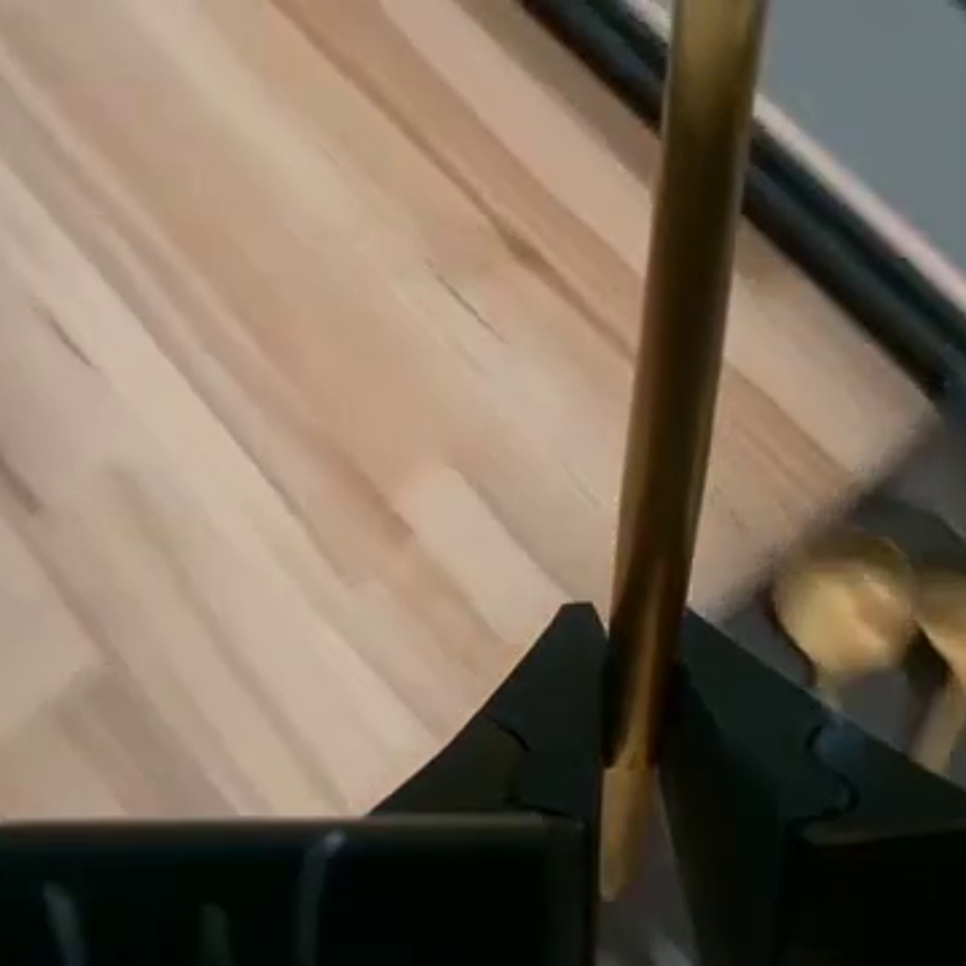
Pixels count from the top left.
Q: Is the measured width of the gold utensil at pixel (846, 591) below 20 millimetres?
A: no
Q: Move the gold utensil at pixel (846, 591), not the camera: which way, horizontally, gets it centred in the image?
A: left
